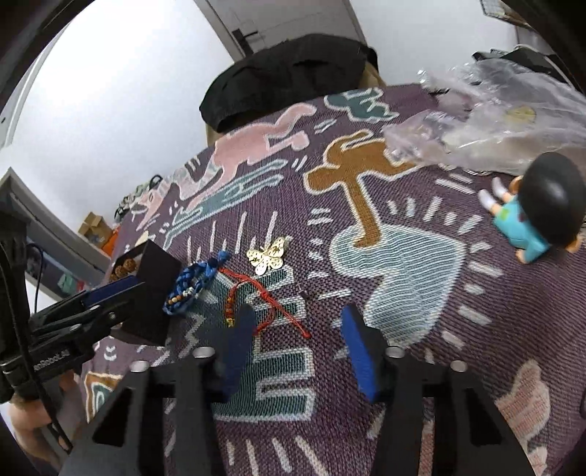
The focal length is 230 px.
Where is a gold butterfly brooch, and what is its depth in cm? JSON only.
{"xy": [265, 258], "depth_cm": 21.3}
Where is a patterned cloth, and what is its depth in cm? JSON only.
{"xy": [401, 240], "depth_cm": 17.1}
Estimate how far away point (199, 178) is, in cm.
40.5
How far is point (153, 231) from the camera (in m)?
0.379
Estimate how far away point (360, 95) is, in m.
0.315
